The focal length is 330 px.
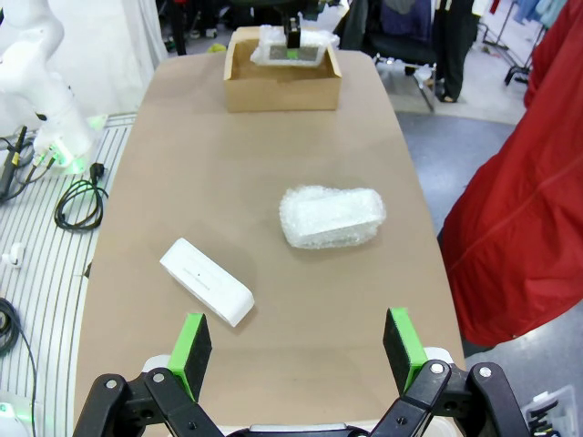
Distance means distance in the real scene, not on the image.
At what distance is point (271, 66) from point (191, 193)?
41.8 centimetres

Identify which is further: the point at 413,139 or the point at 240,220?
the point at 413,139

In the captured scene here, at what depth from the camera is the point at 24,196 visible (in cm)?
73.5

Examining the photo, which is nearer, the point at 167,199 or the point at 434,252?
the point at 434,252

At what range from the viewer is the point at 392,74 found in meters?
2.339

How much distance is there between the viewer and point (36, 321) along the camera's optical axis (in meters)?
0.560

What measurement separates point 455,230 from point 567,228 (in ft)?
0.987

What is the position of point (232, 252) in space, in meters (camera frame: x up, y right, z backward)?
(-0.043, -0.094, -0.520)

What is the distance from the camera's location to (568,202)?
1.124 feet

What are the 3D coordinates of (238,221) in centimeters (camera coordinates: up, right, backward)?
(0.6, -9.0, -55.0)

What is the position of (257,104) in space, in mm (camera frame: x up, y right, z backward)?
(261, -74, -680)

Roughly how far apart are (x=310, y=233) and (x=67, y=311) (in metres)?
0.548

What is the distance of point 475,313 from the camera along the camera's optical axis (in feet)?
1.947

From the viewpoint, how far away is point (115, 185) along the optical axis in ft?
1.919

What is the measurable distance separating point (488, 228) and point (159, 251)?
0.566 m

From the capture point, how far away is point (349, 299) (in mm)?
485

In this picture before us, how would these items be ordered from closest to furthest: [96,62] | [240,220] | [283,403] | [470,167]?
[283,403] → [240,220] → [96,62] → [470,167]

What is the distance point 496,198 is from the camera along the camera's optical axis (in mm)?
495

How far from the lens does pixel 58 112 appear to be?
2.163ft

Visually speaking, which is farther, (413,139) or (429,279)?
(413,139)

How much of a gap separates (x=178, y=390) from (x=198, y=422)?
1.5 centimetres

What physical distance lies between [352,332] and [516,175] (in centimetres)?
36.5

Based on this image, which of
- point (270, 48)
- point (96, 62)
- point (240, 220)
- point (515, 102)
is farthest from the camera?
point (515, 102)
